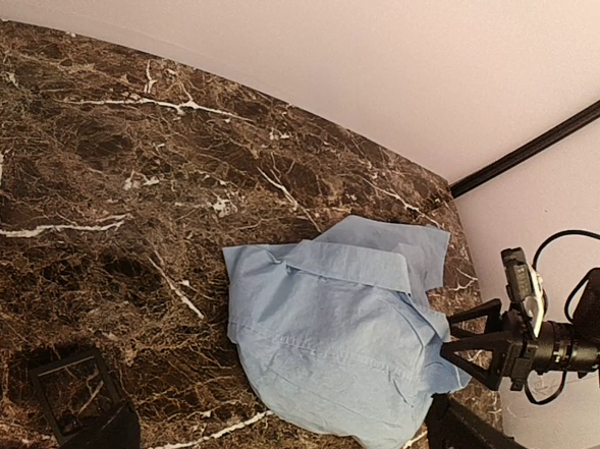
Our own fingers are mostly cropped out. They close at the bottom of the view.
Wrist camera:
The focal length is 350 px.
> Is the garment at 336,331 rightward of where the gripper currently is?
yes
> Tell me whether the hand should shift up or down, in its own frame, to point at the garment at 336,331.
Down.
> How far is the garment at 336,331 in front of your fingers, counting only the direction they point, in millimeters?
Roughly 213 millimeters.
